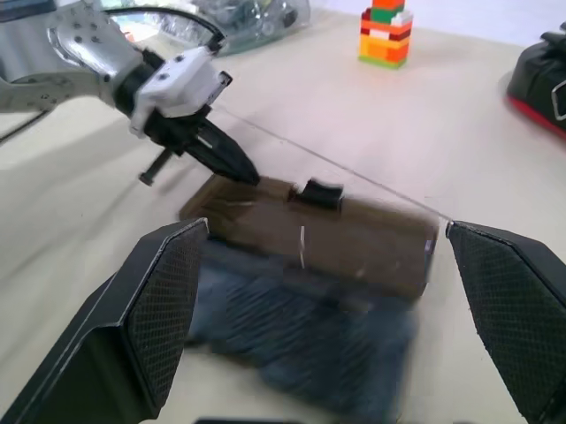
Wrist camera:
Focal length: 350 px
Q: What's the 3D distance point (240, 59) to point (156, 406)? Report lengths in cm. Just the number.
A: 57.2
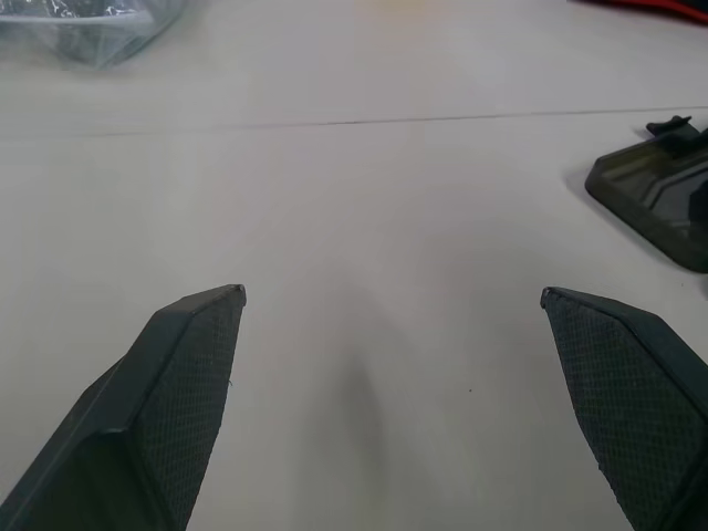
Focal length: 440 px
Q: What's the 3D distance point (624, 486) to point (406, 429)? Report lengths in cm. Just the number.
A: 8.1
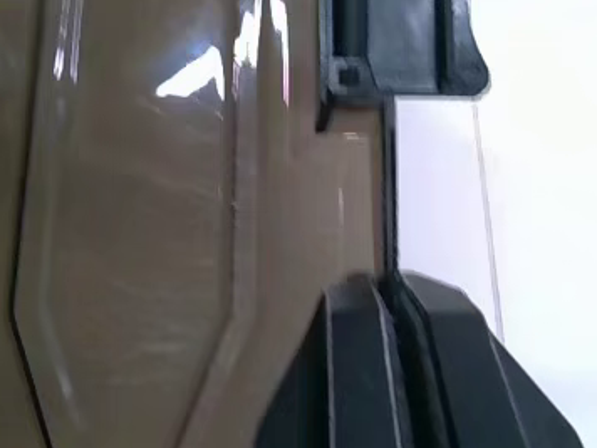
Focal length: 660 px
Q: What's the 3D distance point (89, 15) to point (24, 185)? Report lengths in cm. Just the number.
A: 3.8
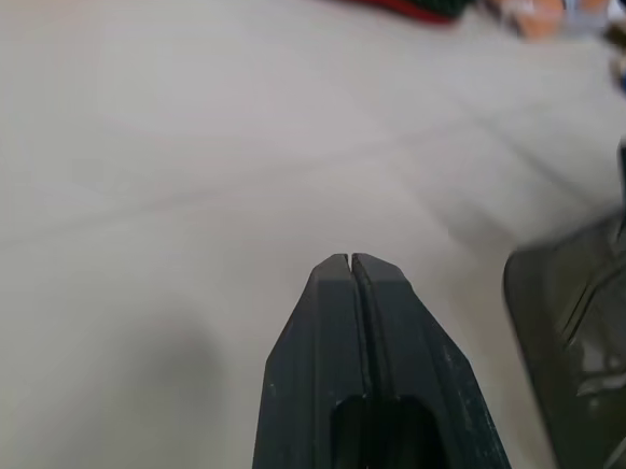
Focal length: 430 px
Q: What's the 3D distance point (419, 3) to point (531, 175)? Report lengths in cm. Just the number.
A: 19.6
